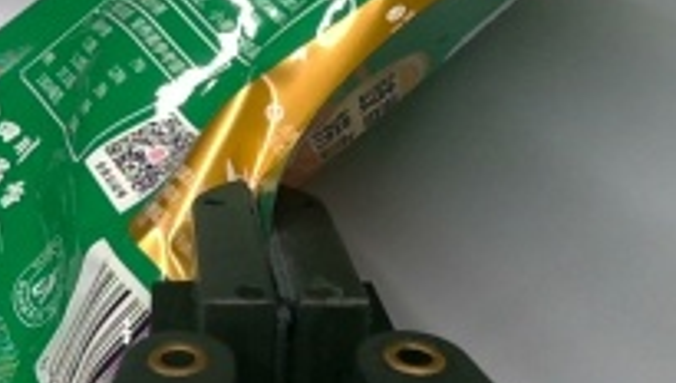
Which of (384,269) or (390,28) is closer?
(390,28)

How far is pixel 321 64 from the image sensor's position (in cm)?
11.4

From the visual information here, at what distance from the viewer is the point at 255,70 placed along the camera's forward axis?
4.78 inches

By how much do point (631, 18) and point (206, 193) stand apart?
0.127 meters

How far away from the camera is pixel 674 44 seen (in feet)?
0.585

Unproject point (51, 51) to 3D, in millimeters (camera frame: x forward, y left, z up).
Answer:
(167, 70, 35)

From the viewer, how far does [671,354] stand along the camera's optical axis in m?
0.134

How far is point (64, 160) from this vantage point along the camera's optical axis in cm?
14.3

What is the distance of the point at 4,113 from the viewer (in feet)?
0.537

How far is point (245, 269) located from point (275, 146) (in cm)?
3.1

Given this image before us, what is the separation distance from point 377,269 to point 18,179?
8.2 centimetres

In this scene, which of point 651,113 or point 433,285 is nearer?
point 433,285

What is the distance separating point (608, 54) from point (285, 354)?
5.09 inches

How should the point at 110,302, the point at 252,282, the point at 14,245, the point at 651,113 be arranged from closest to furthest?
the point at 252,282 → the point at 110,302 → the point at 14,245 → the point at 651,113

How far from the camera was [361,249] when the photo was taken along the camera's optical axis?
150 mm

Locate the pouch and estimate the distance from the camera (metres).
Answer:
(189, 77), 0.131 metres

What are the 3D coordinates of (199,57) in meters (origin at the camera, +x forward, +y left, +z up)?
(0.133, 0.026, 0.025)

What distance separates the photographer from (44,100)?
0.160m
